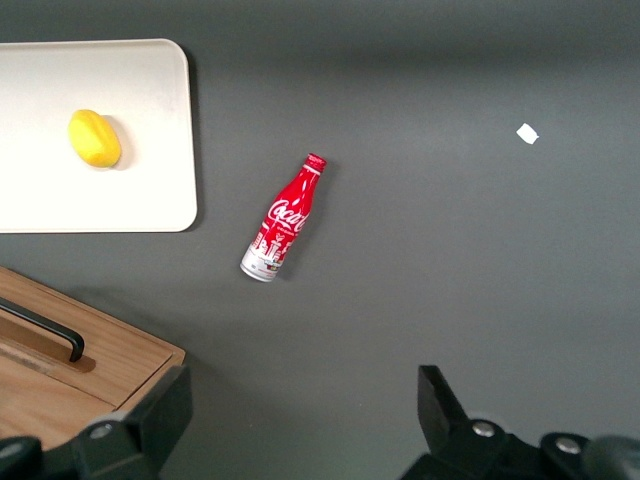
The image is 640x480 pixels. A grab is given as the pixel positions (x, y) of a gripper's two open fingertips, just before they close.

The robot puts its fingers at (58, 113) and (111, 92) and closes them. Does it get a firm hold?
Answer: No

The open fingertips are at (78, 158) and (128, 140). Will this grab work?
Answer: Yes

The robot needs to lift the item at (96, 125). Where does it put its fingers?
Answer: [[74, 155], [126, 125]]

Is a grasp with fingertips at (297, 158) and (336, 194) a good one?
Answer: No

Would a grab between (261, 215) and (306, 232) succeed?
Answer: Yes

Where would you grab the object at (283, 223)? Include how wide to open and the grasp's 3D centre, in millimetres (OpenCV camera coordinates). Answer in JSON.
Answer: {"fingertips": [[265, 204], [310, 228]], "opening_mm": 71, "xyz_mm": [-52, -33, 545]}

